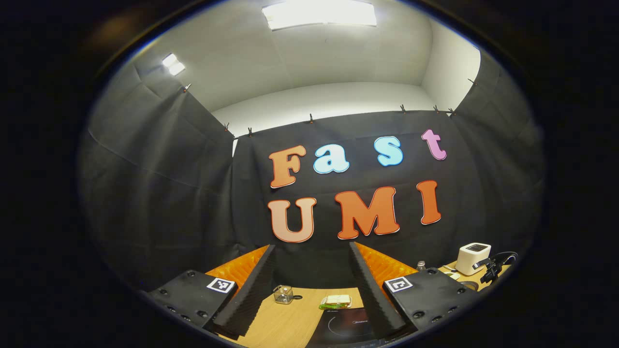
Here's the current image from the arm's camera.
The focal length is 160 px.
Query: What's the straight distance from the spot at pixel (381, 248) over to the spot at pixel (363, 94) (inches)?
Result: Roughly 96.1 inches in a straight line.
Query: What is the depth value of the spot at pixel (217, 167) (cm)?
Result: I'd estimate 94.7 centimeters.
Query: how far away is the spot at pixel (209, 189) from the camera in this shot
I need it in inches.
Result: About 32.2 inches from the camera.
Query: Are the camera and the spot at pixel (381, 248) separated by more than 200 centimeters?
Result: No.
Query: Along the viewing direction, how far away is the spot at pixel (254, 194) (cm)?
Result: About 101.9 centimeters from the camera.
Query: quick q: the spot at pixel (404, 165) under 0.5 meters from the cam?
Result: No.
